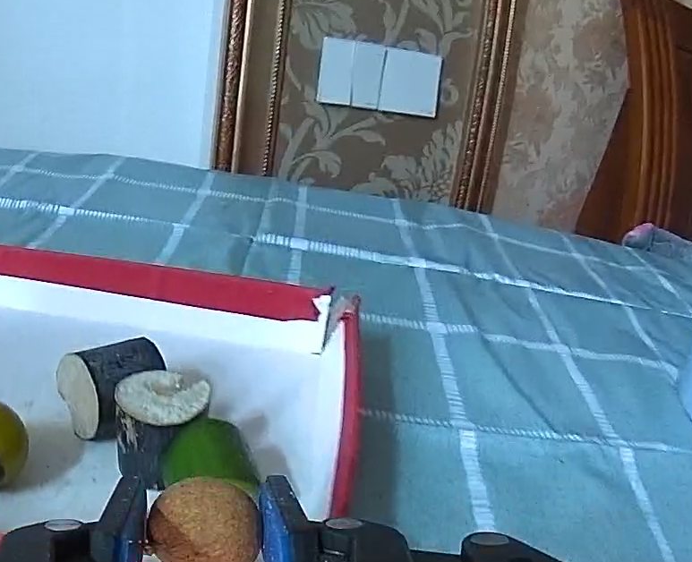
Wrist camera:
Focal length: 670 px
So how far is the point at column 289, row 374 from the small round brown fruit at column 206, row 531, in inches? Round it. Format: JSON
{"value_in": 8}
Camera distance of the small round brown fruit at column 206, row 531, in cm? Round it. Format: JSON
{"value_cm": 12}
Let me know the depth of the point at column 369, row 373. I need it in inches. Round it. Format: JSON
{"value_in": 14}
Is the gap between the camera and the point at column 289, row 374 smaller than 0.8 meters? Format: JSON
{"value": true}
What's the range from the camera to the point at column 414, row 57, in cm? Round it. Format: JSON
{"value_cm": 88}
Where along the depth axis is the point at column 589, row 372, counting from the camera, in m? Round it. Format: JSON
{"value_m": 0.39}
